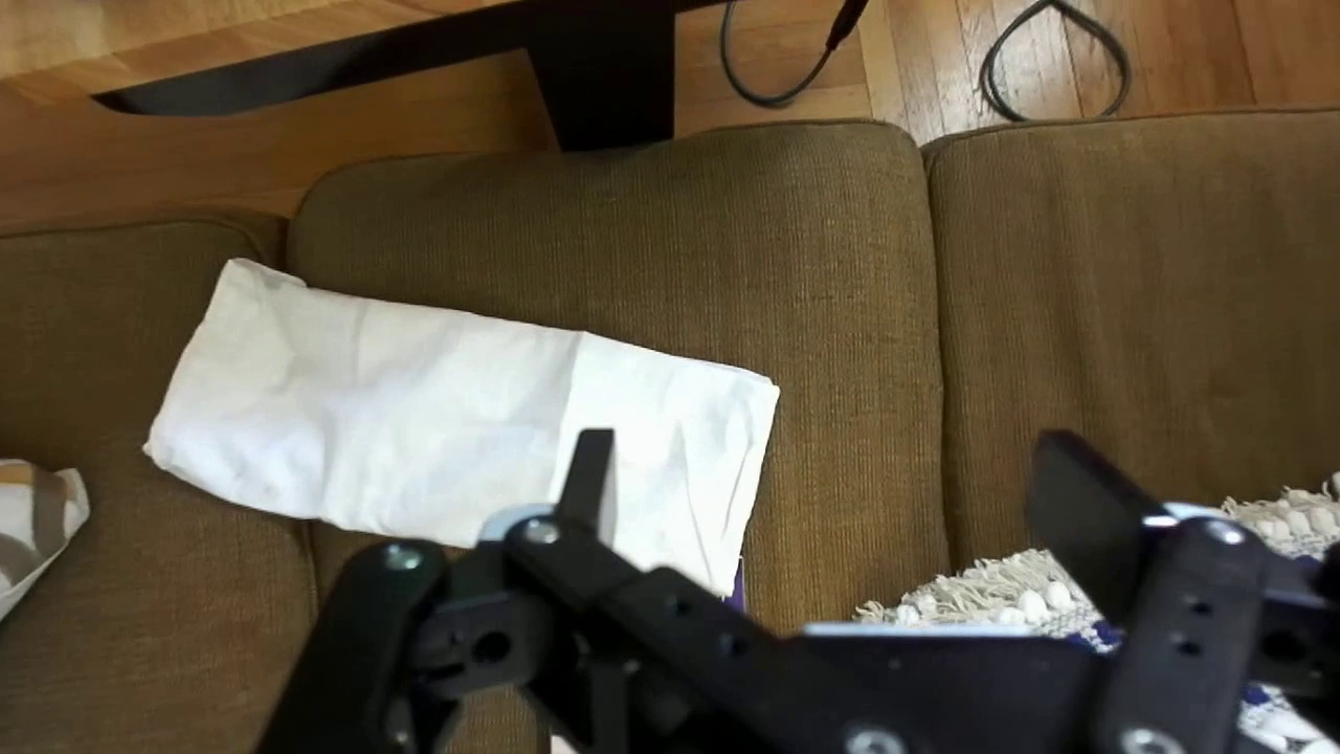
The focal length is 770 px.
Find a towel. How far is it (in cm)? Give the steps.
Pixel: (449, 408)
Opposite edges: (175, 369), (755, 492)
Apparent span = sqrt((755 - 175)^2 + (492 - 369)^2) = 593 px
Real span ≈ 45.8 cm
Distance from the camera = focal length * real span / apparent span = 770 * 45.8 / 593 = 59.5 cm
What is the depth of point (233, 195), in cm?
114.8
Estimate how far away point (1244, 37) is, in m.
1.150
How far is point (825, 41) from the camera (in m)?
1.147
